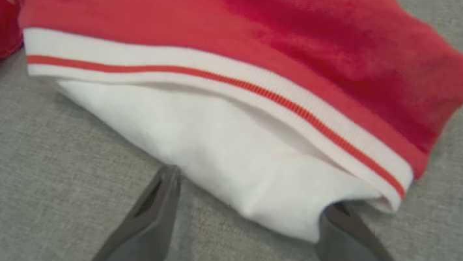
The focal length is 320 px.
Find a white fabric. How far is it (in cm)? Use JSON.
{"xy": [236, 149], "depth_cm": 10.1}
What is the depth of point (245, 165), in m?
0.099
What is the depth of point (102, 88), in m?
0.118
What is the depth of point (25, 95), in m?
0.147
